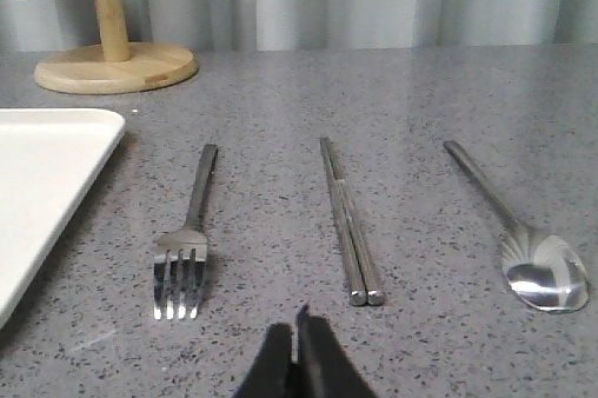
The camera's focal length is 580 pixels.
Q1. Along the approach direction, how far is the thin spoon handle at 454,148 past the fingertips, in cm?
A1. 28.1cm.

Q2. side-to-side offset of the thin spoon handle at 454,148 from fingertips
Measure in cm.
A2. Right by 10.7cm.

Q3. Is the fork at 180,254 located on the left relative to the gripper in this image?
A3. Yes.

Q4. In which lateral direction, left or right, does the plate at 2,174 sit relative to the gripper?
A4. Left.

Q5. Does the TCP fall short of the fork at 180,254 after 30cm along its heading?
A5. No.

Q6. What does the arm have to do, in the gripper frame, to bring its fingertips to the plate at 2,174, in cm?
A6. Left by 18.1cm, down by 3.8cm and forward by 24.5cm.

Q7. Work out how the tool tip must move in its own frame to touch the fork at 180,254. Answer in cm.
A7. Left by 5.3cm, down by 4.3cm and forward by 14.1cm.

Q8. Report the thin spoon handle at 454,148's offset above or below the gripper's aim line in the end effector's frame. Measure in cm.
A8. Down by 3.0cm.

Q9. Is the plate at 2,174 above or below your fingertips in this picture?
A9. Above.

